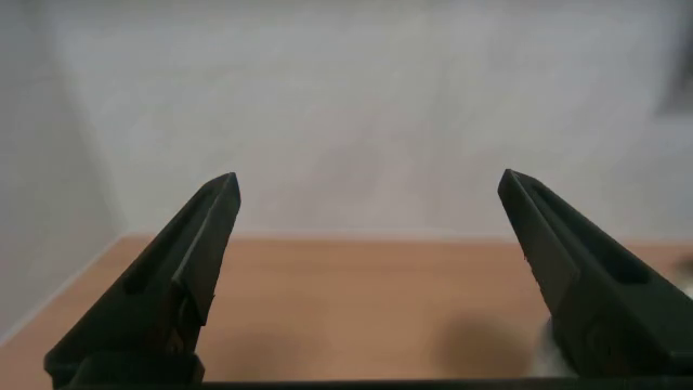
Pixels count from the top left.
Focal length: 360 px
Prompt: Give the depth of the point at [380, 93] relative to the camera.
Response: The camera is separated from the point at [380, 93] by 708 millimetres.

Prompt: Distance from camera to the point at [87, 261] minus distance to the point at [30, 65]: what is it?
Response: The difference in camera distance, the point at [87, 261] minus the point at [30, 65], is 148 millimetres.

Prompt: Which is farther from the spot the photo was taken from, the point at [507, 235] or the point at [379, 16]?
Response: Of the point at [507, 235] and the point at [379, 16], the more distant from the viewpoint is the point at [507, 235].

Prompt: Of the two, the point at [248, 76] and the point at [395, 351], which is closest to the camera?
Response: When the point at [248, 76] and the point at [395, 351] are compared by distance to the camera, the closer is the point at [395, 351].

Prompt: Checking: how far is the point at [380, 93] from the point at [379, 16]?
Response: In the real scene, the point at [380, 93] and the point at [379, 16] are separated by 139 millimetres, point to point.

